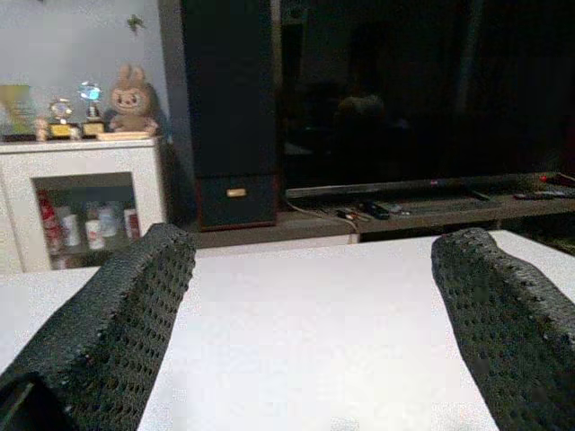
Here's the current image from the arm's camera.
**Question:** depth of the spot at (296,312)
**Answer:** I'd say 42.6 centimeters.

**Question:** Say the depth of the spot at (508,321).
**Answer:** 7.1 centimeters.

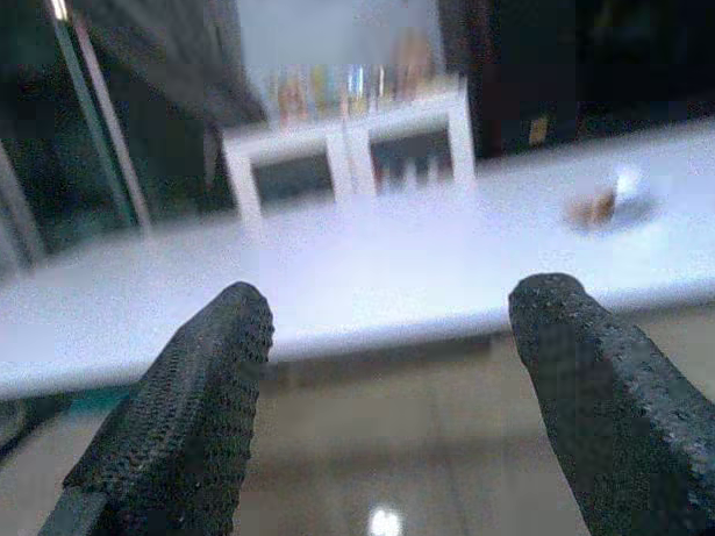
**Question:** depth of the spot at (635,404)
**Answer:** I'd say 6.3 centimeters.

**Question:** Say the depth of the spot at (145,421).
**Answer:** 6.2 centimeters.

